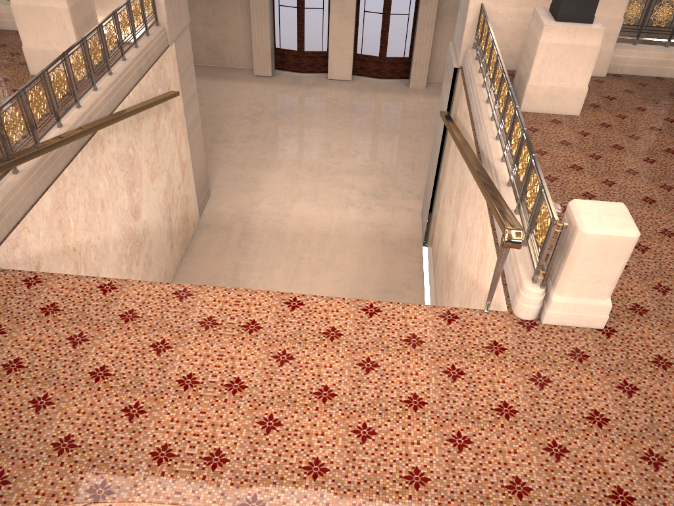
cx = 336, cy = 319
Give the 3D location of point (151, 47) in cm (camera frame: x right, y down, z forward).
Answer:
(-237, -348, 741)

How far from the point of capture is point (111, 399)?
11.7 feet

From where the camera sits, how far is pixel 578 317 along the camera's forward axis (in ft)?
13.6

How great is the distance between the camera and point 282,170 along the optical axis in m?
11.6

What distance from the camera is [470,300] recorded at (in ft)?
18.7

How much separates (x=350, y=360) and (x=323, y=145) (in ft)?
30.8

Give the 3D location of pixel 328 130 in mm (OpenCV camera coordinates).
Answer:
(-183, -4216, 12914)

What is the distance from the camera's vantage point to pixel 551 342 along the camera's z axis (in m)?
4.08

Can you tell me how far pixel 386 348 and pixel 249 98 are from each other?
38.3 ft

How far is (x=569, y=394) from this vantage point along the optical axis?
3737mm

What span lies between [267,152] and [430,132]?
12.3 ft

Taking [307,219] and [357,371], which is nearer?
[357,371]

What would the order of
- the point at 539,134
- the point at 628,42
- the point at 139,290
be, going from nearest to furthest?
the point at 139,290
the point at 539,134
the point at 628,42

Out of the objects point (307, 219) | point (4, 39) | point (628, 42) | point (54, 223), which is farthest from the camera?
point (628, 42)

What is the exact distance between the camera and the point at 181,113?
869 cm

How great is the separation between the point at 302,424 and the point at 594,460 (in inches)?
67.7

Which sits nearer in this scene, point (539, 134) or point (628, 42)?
point (539, 134)

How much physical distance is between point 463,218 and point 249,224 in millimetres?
4679

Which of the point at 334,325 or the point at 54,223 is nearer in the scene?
the point at 334,325

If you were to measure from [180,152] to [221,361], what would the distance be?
19.5 feet

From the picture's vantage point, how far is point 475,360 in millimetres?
3919

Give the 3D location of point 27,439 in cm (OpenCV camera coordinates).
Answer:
(-177, 68, 333)

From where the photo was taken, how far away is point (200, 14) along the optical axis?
14.5 metres
